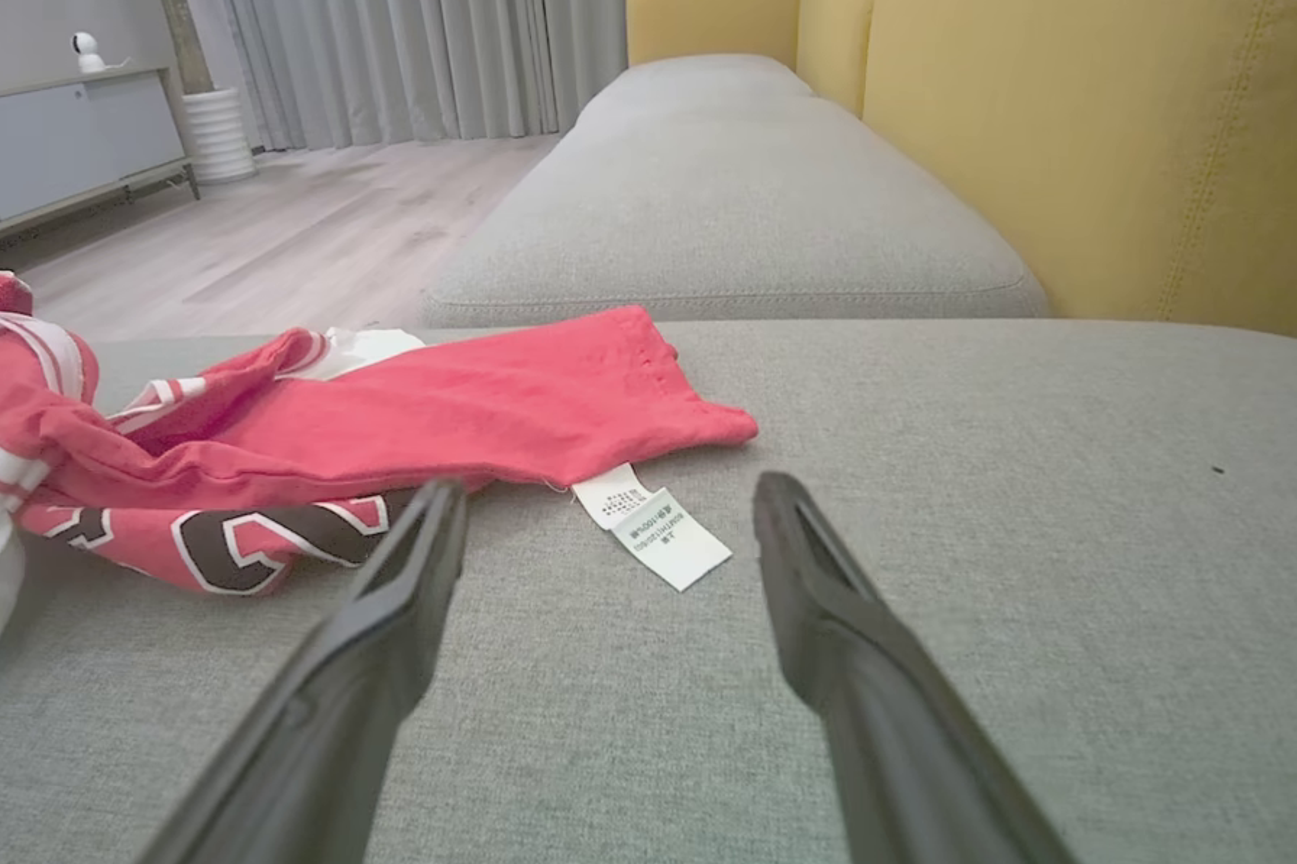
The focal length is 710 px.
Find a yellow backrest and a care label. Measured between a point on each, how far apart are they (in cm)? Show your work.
Yellow backrest: at (1194, 70), depth ≈ 46.1 cm
Care label: at (660, 533), depth ≈ 24.3 cm
Gap across the image ≈ 47.2 cm
Depth gap = 46.1 - 24.3 = 21.8 cm
Straight-line distance = √(gap across the image² + depth gap²) = √(47.2² + 21.8²) = 52.0 cm
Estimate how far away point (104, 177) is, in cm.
237.2
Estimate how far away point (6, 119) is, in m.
1.999
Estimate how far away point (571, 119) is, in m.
3.548
